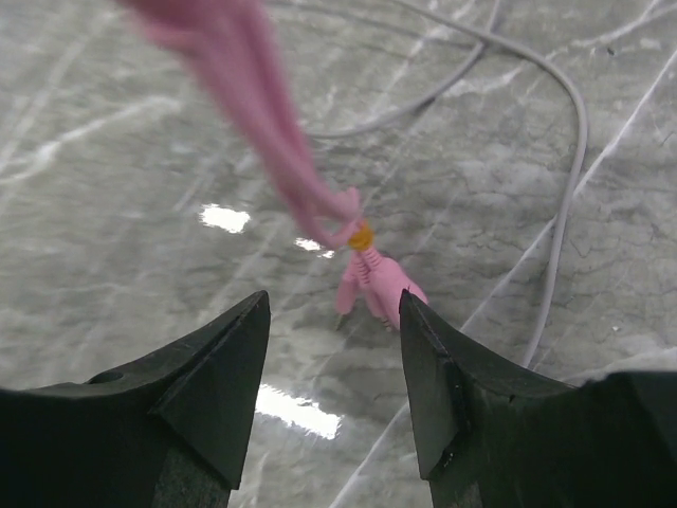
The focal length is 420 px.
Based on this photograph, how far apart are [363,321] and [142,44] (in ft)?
0.706

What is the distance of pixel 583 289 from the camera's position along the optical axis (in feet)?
0.602

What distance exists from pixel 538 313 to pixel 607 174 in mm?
72

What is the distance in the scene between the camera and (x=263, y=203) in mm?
220

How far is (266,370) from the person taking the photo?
0.204m

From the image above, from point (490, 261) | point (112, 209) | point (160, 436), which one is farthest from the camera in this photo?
point (112, 209)

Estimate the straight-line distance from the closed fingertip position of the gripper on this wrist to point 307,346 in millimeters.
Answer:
62

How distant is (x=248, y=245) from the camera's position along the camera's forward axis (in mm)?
217

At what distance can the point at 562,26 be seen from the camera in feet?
0.673

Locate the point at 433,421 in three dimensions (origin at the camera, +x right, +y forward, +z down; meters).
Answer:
(0.019, 0.089, 0.037)

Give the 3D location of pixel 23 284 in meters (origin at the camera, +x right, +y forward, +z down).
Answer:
(-0.188, 0.240, 0.019)

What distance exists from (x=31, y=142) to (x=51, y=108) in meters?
0.025

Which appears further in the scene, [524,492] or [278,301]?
[278,301]

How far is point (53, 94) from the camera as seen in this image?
0.852 ft

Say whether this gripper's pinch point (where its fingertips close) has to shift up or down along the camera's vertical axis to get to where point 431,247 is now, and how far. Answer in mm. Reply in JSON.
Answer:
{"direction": "up", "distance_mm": 21}

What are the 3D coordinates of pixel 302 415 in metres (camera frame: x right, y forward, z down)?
(-0.021, 0.197, 0.078)

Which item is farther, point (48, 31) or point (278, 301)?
point (48, 31)

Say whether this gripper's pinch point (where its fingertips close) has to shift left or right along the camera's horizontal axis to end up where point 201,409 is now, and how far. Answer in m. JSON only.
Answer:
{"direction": "left", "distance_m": 0.024}

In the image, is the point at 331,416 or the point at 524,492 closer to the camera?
the point at 524,492

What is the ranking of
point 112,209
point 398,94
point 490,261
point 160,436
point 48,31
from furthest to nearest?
point 48,31 > point 112,209 > point 398,94 > point 490,261 > point 160,436

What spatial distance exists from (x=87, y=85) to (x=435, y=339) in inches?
10.66

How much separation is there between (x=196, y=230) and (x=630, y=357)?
216 millimetres

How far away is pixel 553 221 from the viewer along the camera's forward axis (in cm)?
19.1

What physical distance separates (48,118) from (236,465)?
258 mm

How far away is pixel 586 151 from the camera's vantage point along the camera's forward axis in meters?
0.193

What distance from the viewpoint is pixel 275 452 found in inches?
7.75

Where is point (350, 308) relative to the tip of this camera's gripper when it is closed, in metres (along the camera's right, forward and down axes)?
(0.007, 0.052, 0.009)
